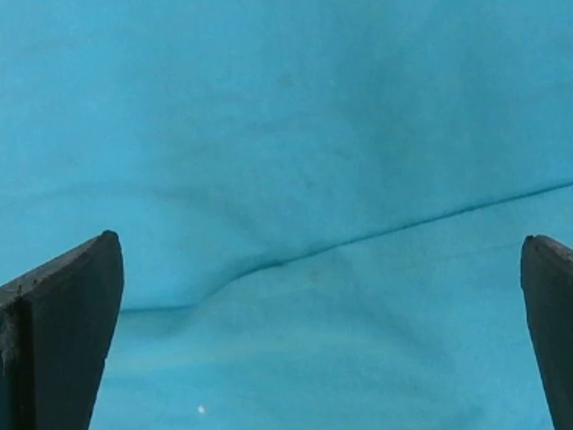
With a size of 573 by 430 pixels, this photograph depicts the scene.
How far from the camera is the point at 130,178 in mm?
318

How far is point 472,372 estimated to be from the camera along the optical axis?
27.3 centimetres

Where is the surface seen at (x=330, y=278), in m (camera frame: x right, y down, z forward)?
(0.019, 0.027, 0.289)

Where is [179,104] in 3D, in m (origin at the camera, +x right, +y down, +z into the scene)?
(-0.048, -0.051, 0.304)

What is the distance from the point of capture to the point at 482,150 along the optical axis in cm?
25.9

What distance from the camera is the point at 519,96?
251mm

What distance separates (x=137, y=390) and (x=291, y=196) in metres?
0.124

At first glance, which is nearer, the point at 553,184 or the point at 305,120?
the point at 553,184

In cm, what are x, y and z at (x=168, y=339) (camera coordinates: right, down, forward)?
(-5.4, 5.7, 32.1)

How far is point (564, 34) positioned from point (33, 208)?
259mm

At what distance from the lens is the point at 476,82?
256 mm

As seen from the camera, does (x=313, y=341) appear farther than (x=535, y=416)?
Yes

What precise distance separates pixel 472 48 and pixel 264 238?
4.74 inches

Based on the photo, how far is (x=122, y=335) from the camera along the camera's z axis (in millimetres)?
330

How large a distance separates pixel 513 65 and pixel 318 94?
81 millimetres

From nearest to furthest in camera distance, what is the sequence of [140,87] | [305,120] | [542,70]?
[542,70] < [305,120] < [140,87]

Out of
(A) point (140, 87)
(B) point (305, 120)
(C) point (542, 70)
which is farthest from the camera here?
(A) point (140, 87)

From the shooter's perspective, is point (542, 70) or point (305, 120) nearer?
point (542, 70)

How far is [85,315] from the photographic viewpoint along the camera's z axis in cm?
13.1

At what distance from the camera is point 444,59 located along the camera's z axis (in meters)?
0.259

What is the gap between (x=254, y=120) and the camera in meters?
0.292

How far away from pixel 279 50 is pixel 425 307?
4.92 inches

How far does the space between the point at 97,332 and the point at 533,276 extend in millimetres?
90
